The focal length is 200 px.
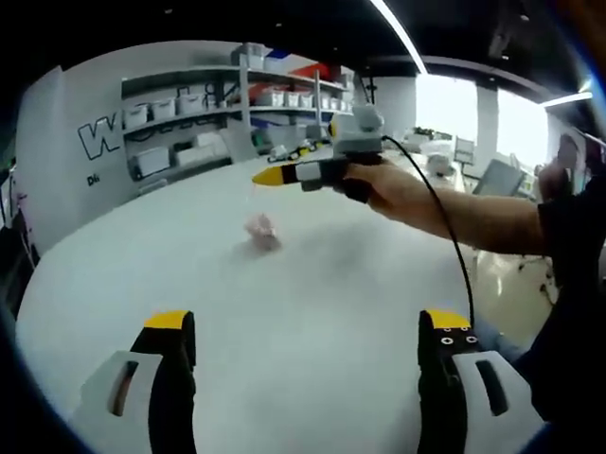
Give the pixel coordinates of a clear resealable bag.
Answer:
(262, 230)

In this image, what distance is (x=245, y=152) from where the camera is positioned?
5.599 ft

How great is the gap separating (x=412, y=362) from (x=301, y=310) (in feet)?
0.456

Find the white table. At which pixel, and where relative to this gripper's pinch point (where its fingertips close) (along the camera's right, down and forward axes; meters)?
(284,312), offset (-0.024, 0.049, 0.093)

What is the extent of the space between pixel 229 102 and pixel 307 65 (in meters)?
2.177

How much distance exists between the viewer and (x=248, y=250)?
0.334 m

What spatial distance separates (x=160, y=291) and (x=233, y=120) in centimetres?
303.9

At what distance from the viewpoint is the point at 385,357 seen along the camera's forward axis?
156 millimetres

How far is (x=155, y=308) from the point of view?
8.10 inches

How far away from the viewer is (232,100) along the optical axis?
241.5 centimetres

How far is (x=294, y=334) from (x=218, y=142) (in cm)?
252.9

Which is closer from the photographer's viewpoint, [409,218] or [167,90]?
[409,218]

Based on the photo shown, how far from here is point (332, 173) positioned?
255mm

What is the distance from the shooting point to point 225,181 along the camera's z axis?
0.780 m

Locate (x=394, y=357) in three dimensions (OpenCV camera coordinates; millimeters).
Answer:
(86, 129, 153)

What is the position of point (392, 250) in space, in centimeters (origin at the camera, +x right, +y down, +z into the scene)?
(14.3, 3.8, 31.1)

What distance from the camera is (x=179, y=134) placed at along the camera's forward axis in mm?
2094

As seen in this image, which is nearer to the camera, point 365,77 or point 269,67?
point 269,67

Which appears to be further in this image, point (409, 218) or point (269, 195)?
point (269, 195)
